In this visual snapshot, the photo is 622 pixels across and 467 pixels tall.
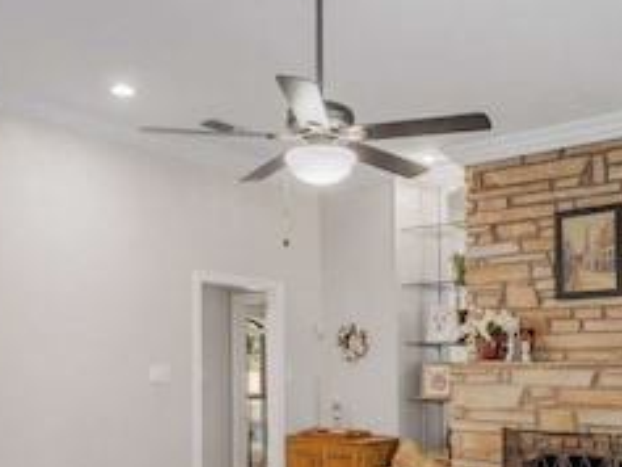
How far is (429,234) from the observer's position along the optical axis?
23.4 ft

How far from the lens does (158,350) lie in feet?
19.1

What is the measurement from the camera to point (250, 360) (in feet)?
26.9

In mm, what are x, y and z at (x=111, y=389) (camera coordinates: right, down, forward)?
(-1268, 1018, 5522)

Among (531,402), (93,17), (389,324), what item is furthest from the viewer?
(389,324)

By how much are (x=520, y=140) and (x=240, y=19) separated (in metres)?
2.46

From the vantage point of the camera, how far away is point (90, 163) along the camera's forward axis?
563 centimetres

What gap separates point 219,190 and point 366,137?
10.6ft

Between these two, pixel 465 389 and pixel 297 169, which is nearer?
pixel 297 169

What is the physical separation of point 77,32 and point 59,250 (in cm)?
157

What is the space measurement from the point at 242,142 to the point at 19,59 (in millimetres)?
1747

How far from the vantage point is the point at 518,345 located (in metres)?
5.58

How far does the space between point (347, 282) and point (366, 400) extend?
992mm

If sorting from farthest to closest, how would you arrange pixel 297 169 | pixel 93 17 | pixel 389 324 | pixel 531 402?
pixel 389 324 > pixel 531 402 > pixel 93 17 > pixel 297 169

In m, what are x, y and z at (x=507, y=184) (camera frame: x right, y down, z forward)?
(1.37, -0.32, 5.90)

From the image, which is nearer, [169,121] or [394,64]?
[394,64]

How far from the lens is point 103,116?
18.3 ft

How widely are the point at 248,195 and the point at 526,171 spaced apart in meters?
2.11

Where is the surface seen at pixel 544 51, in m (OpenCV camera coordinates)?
(1.18, -0.90, 4.34)

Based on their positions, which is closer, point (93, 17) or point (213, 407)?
point (93, 17)

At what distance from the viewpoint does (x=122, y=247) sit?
5.71 m

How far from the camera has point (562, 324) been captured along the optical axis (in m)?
5.50

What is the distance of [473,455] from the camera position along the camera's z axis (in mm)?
5575
